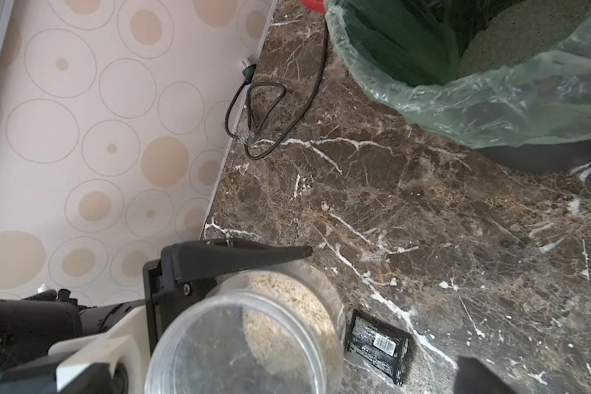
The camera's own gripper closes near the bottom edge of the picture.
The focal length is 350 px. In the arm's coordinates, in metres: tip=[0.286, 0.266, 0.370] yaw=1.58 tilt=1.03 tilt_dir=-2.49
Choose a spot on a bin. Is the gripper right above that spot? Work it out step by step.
Bin: at (490, 106)
Where the gripper would land: (545, 320)
Error right in the image ≈ 0.035 m (as if seen from straight overhead; perspective puts the point's pixel left of the landing spot)
Error up in the image ≈ 0.106 m
Image right, in the arm's axes = (cos(yaw), sin(yaw)) = (cos(1.58), sin(1.58)) = (-0.009, 1.000)
Image up, in the arm's axes = (-sin(yaw), cos(yaw)) = (-1.000, -0.009)
Move = error right × image right + error up × image up = 0.035 × (-0.009, 1.000) + 0.106 × (-1.000, -0.009) = (-0.106, 0.034) m
Goal = tip + move = (0.286, 0.266) + (-0.106, 0.034) = (0.180, 0.300) m
Length of the move = √((-0.106)² + 0.034²) = 0.111 m
Lined up (within 0.02 m)? 0.111 ≥ 0.02, so no
